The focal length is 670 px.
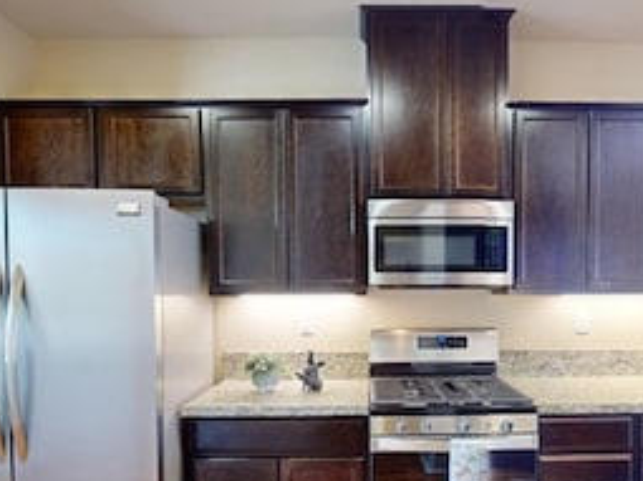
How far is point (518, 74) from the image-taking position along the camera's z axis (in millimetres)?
3629

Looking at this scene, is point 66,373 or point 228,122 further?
point 228,122

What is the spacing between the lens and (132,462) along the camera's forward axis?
2589 millimetres

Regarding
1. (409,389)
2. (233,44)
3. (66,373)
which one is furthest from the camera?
(233,44)

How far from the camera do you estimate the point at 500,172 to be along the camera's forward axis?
3.22 meters

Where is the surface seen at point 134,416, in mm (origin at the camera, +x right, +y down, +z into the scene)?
(-715, 694, 2599)

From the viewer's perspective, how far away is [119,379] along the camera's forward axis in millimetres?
2606

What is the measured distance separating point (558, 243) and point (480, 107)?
2.52 ft

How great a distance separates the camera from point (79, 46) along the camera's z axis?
12.3ft

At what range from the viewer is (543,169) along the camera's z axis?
3.26 metres

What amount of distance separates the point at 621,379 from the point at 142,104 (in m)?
2.80

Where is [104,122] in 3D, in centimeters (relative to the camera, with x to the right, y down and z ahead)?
(-103, -55, 339)

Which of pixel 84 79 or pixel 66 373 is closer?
pixel 66 373

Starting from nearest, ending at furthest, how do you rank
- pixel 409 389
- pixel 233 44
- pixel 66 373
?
1. pixel 66 373
2. pixel 409 389
3. pixel 233 44

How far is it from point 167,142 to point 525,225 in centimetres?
179

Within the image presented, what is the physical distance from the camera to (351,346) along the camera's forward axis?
354cm

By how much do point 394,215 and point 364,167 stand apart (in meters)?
0.29

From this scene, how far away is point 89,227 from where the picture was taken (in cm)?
264

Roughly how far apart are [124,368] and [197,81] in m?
1.73

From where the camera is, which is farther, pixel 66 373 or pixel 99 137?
pixel 99 137

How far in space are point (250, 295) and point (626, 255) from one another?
1916 millimetres

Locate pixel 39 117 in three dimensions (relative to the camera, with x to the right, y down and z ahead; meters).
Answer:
(-1.34, -0.57, 3.39)

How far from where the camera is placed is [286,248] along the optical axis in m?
3.30
